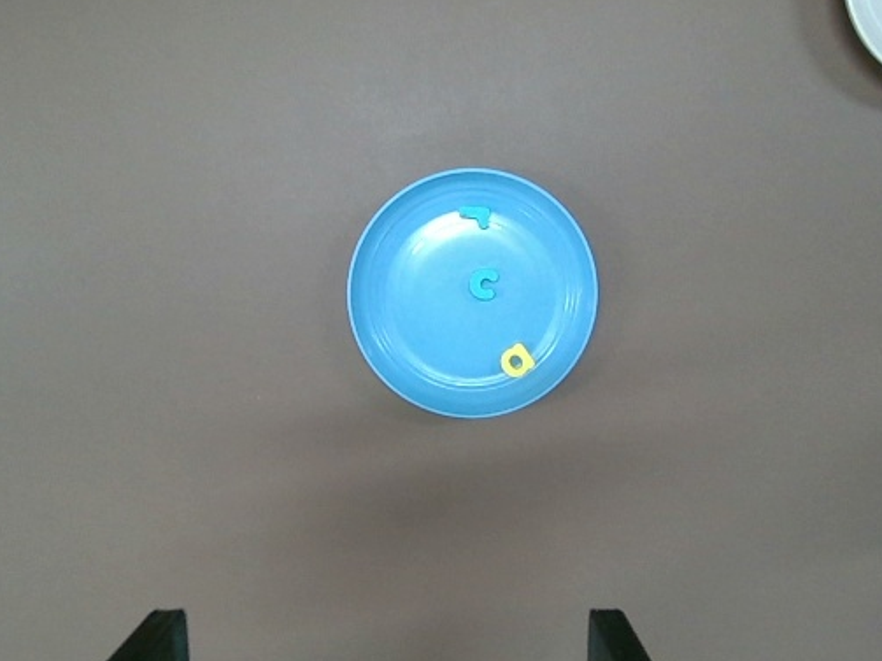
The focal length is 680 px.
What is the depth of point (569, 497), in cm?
59.0
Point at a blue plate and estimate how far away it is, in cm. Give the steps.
Pixel: (472, 288)
Opposite edges: (348, 292), (597, 292)
Span in the image = 597 − 348 = 249 px
True span ≈ 19.8 cm
Depth = focal length × true span ÷ span in the image = 680 × 19.8 ÷ 249 = 54.1 cm
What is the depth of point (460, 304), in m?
0.557
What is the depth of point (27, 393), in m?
0.583
